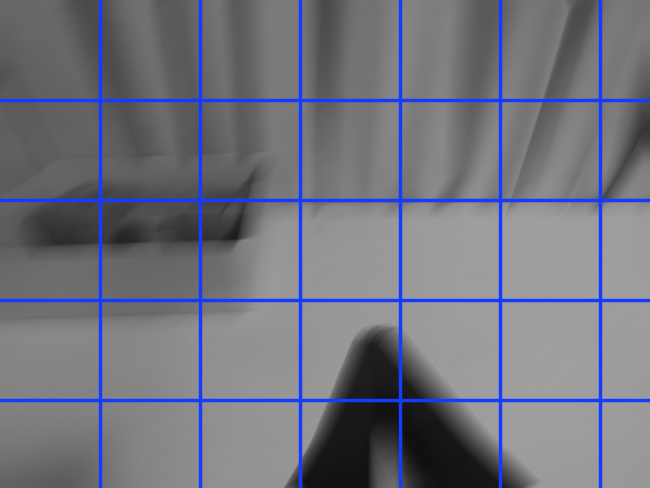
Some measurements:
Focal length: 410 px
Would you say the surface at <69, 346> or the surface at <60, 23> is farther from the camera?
the surface at <60, 23>

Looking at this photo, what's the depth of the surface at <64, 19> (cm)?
about 50.8 centimeters

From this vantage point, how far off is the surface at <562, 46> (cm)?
about 51.5 centimeters

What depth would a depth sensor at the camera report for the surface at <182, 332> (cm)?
about 44.8 centimeters

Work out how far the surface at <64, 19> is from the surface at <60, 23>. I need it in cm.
about 0.8 centimeters

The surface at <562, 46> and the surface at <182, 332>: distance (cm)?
about 58.7 centimeters

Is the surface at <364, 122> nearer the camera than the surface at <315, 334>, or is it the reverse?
the surface at <315, 334>

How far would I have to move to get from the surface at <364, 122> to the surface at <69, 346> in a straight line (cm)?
about 46.4 centimeters

